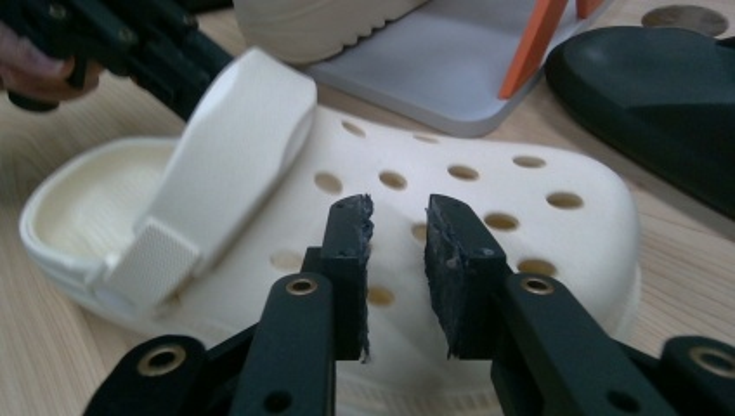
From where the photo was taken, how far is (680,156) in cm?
17.0

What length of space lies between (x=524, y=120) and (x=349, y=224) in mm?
186

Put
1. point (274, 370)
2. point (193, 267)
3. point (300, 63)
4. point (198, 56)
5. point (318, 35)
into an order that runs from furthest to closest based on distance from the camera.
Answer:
point (300, 63), point (318, 35), point (198, 56), point (193, 267), point (274, 370)

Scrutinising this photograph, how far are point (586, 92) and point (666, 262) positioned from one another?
0.096 meters

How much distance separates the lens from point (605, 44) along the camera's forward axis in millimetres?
218

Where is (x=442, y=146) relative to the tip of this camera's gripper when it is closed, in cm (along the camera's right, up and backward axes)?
(1.9, 2.9, -2.5)

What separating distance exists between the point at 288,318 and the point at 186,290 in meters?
0.060

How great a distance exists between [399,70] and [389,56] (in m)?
0.022

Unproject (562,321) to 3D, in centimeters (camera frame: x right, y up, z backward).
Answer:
(3.2, -1.9, -6.1)

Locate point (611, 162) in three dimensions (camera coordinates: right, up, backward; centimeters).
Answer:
(13.1, 2.4, -20.0)

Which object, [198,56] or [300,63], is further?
[300,63]

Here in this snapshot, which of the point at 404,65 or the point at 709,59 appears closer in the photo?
the point at 709,59

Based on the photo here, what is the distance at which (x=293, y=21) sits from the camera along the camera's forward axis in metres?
0.260

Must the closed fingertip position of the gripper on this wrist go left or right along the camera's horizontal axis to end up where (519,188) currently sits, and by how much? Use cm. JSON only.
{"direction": "right", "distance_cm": 3.7}

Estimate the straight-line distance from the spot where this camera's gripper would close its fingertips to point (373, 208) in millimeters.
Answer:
9

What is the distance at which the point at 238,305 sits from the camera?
10.1cm

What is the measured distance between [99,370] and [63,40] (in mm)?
147

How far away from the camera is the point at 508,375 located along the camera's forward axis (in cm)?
6.9

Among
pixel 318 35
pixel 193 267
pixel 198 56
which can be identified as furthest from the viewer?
pixel 318 35

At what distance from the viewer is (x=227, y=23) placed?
394mm

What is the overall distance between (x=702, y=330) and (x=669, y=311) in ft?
0.037

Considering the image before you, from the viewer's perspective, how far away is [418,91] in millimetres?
250

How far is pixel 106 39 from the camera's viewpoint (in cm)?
15.3

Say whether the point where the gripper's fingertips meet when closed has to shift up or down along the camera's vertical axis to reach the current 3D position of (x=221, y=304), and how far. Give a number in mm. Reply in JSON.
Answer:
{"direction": "down", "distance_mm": 20}

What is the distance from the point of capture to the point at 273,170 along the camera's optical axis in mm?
113

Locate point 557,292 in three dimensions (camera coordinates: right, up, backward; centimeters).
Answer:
(3.5, -1.5, -6.8)

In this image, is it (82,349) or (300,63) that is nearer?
(82,349)
